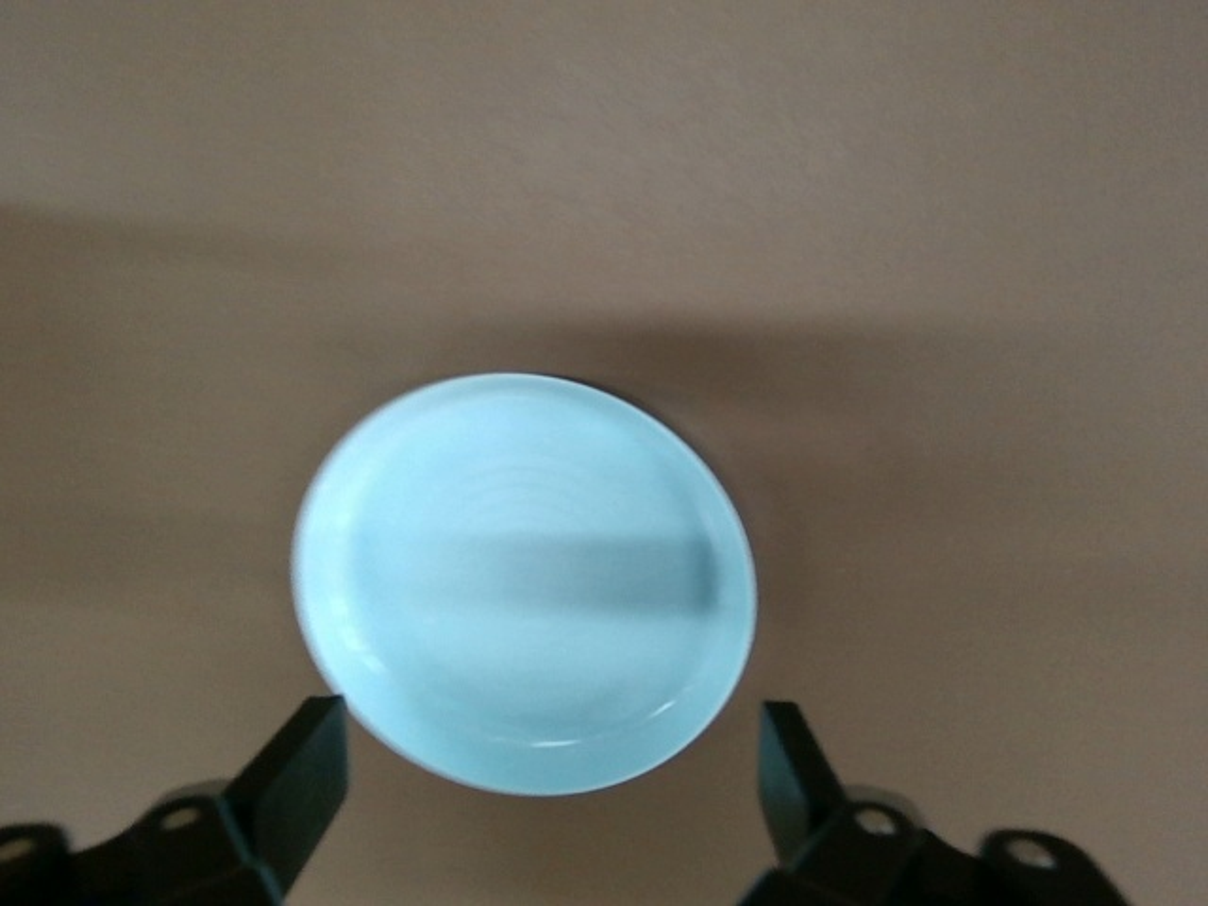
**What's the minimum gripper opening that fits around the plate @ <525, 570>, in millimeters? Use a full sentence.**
Measured across, the plate @ <525, 570> comes to 190 millimeters.

